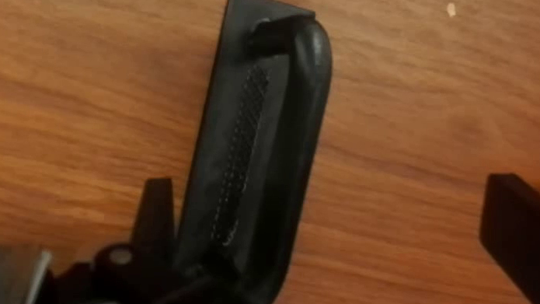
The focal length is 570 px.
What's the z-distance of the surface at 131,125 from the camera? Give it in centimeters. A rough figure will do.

around 20 cm

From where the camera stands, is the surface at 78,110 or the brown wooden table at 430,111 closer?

the surface at 78,110

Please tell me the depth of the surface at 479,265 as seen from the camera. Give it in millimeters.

around 261 mm

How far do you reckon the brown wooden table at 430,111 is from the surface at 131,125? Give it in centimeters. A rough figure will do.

around 12 cm

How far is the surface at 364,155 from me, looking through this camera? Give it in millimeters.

around 235 mm

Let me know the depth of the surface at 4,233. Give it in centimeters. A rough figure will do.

around 19 cm

